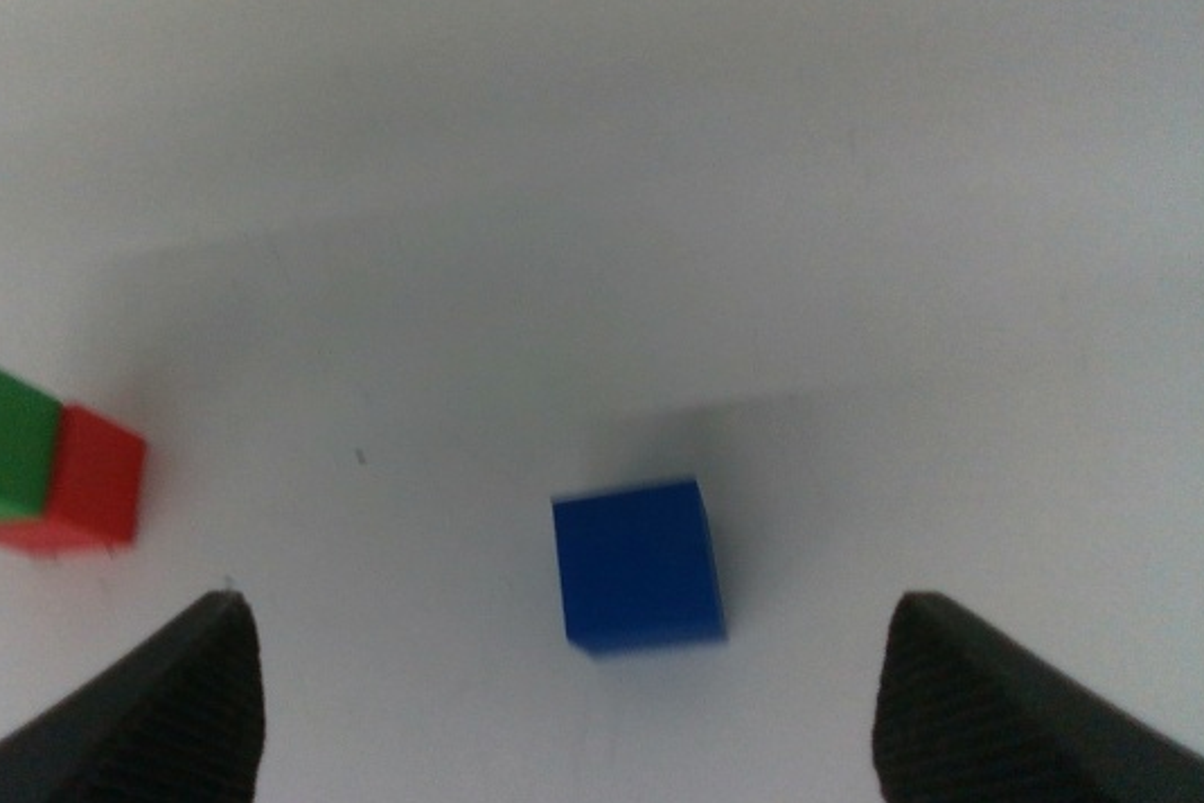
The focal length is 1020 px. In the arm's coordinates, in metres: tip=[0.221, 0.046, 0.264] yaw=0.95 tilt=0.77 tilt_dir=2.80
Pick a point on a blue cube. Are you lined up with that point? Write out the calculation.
Blue cube: at (632, 533)
Where the gripper would land if lowered vertically: (730, 759)
Offset right in the image ≈ -0.022 m
Offset up in the image ≈ 0.067 m
Image right, in the arm's axes = (cos(yaw), sin(yaw)) = (cos(0.95), sin(0.95)) = (0.582, 0.813)
Image up, in the arm's axes = (-sin(yaw), cos(yaw)) = (-0.813, 0.582)
Move = offset right × image right + offset up × image up = -0.022 × (0.582, 0.813) + 0.067 × (-0.813, 0.582) = (-0.067, 0.021) m
Target = tip + move = (0.221, 0.046) + (-0.067, 0.021) = (0.154, 0.067) m
Distance to move = √((-0.067)² + 0.021²) = 0.070 m
Lined up (within 0.02 m)? 0.070 ≥ 0.02, so no
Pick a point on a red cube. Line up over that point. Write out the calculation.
Red cube: at (91, 510)
Where the gripper would land if lowered vertically: (730, 759)
Offset right in the image ≈ -0.243 m
Offset up in the image ≈ 0.093 m
Image right, in the arm's axes = (cos(yaw), sin(yaw)) = (cos(0.95), sin(0.95)) = (0.582, 0.813)
Image up, in the arm's axes = (-sin(yaw), cos(yaw)) = (-0.813, 0.582)
Move = offset right × image right + offset up × image up = -0.243 × (0.582, 0.813) + 0.093 × (-0.813, 0.582) = (-0.217, -0.143) m
Target = tip + move = (0.221, 0.046) + (-0.217, -0.143) = (0.004, -0.097) m
Distance to move = √((-0.217)² + (-0.143)²) = 0.260 m
Lined up to begin with (within 0.02 m)? 0.260 ≥ 0.02, so no
